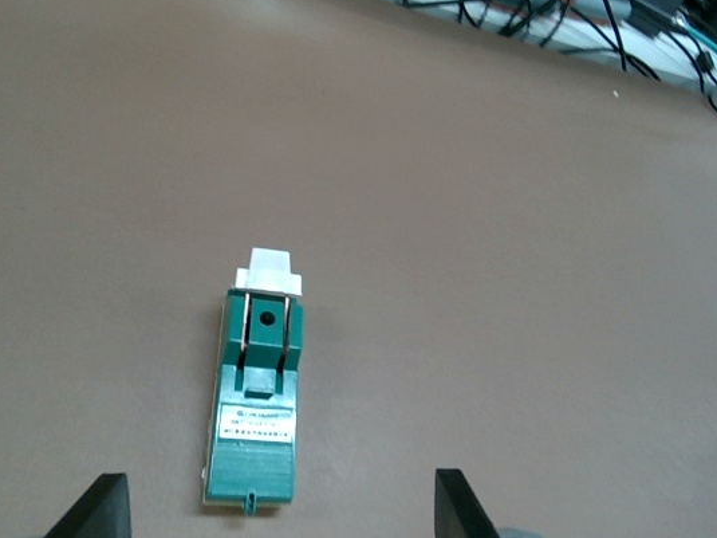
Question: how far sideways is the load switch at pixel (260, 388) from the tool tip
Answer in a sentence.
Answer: The off-center distance of the load switch at pixel (260, 388) from the gripper centerline is 2.0 centimeters left.

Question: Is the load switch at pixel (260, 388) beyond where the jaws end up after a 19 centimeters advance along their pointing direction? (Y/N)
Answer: N

